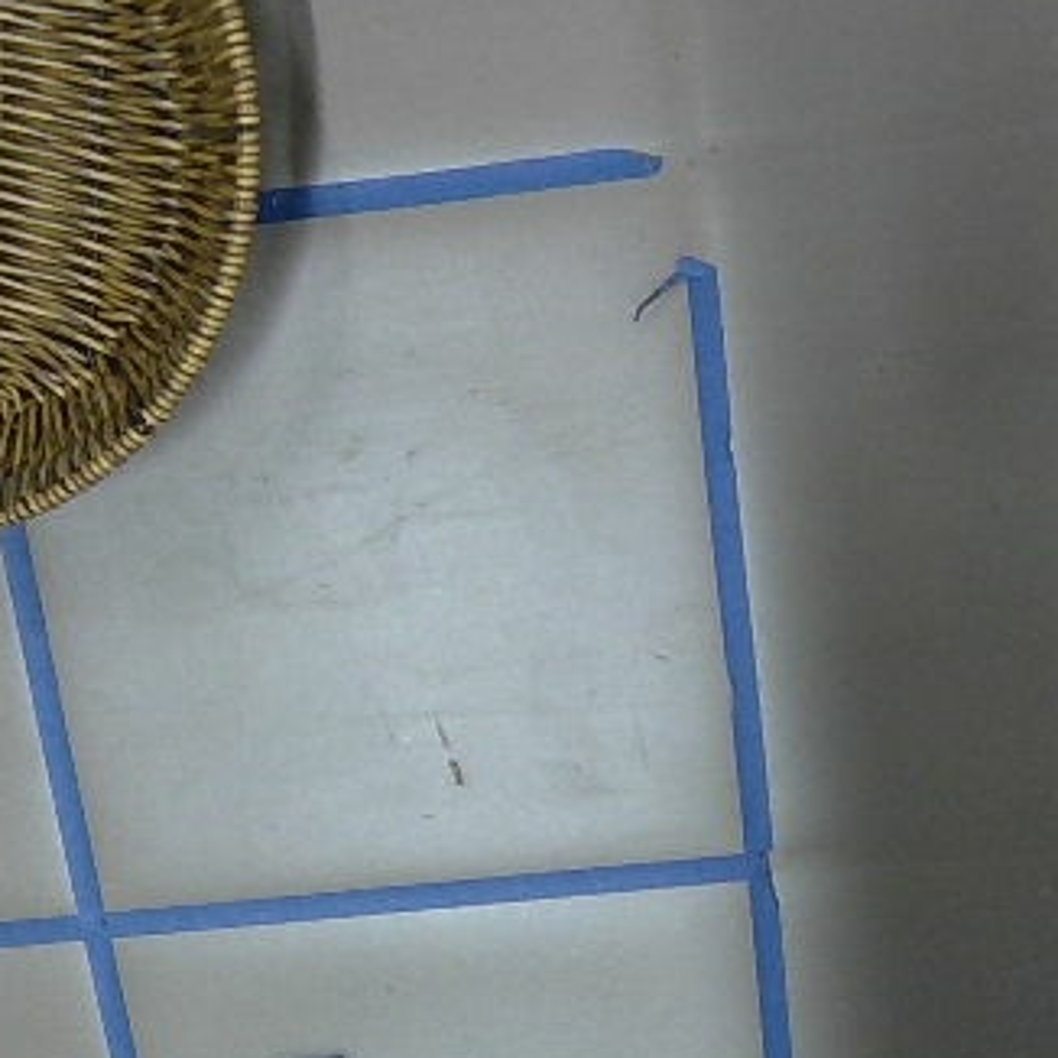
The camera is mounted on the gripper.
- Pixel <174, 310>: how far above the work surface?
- 2 cm
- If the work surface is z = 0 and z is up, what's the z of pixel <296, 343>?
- 0 cm
